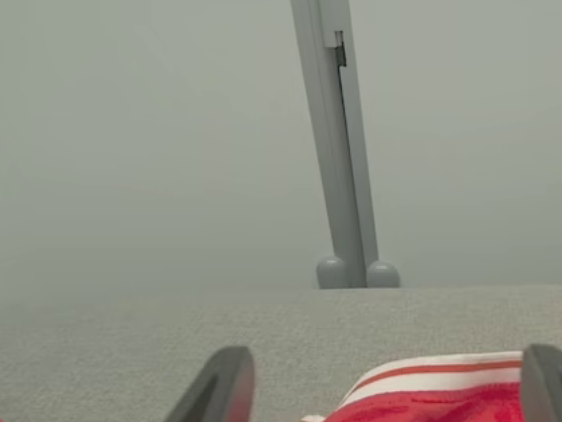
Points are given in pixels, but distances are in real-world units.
The distance of point <101, 338> from point <224, 328> is about 0.088 m.
Out of point <12, 329> and point <199, 27>, the one further from the camera is point <199, 27>.
Point <101, 338> lies at roughly 0.476 m from the camera.
Between point <311, 187> and point <12, 329>, the distance is 0.393 m.
The camera is separated from point <224, 328> by 0.460 m.
The z-distance from the camera to point <311, 187> is 0.810 m.
